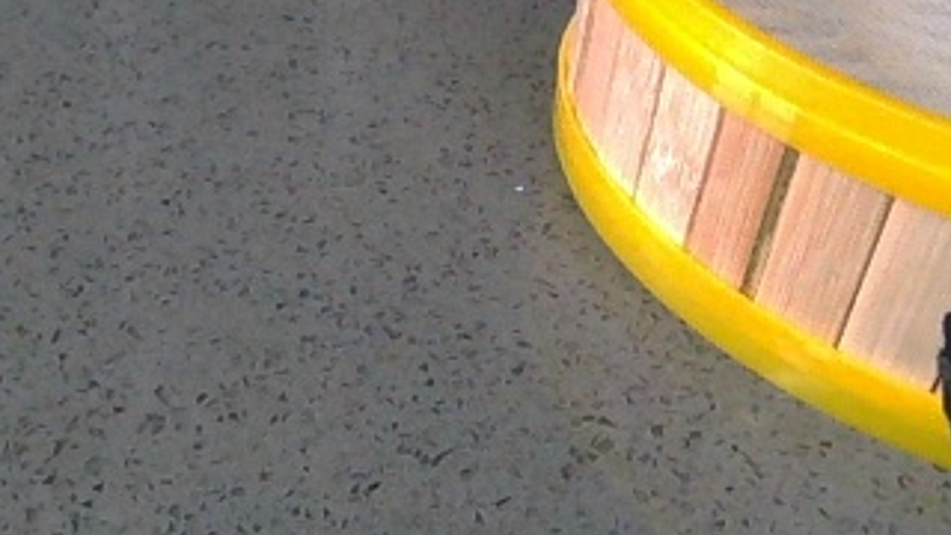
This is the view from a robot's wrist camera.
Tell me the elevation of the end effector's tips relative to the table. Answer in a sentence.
The drop is 0.102m.
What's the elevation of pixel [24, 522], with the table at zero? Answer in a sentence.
Its height is 0.000m.
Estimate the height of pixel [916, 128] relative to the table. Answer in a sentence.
Its height is 0.066m.
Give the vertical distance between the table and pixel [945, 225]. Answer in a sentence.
It's 0.051m up.
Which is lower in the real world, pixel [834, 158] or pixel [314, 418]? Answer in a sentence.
Pixel [314, 418] is lower.
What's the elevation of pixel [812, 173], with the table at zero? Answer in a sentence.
It's 0.050m up.
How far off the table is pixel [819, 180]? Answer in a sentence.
Its height is 0.049m.
